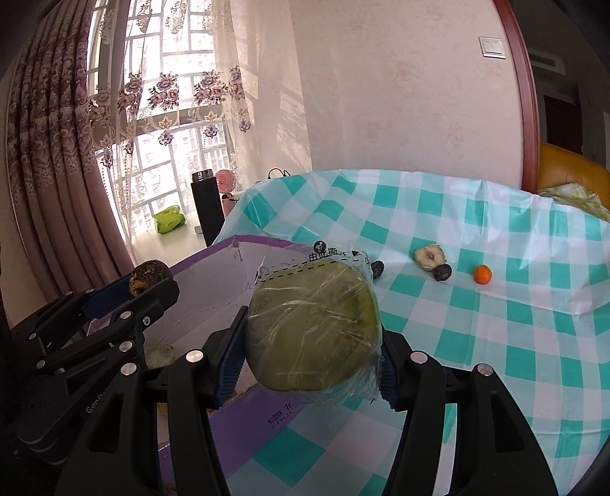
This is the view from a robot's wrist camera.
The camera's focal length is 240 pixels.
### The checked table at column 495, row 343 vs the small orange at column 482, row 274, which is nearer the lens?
The checked table.

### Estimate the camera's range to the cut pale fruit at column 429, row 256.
43.0 centimeters.

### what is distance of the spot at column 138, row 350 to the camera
7.6 centimeters.

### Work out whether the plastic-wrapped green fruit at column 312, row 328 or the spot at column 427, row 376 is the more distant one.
The plastic-wrapped green fruit at column 312, row 328.

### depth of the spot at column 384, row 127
84.0 centimeters.

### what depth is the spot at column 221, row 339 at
9.0 centimeters.

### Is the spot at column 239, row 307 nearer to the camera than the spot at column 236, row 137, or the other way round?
The spot at column 239, row 307.

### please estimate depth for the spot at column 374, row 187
56.0 centimeters.

